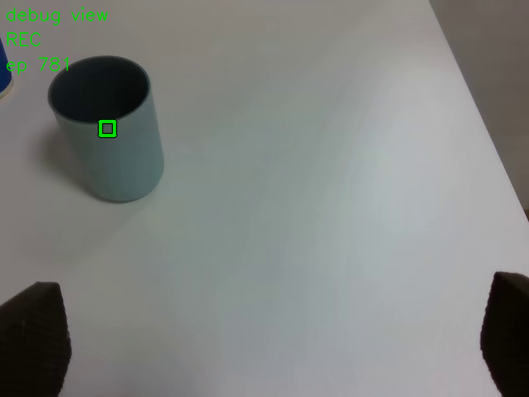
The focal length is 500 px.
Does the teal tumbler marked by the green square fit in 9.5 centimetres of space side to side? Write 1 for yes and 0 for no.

1

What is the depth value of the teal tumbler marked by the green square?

Looks like 31.1 centimetres.

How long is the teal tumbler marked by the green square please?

11.0 centimetres end to end.

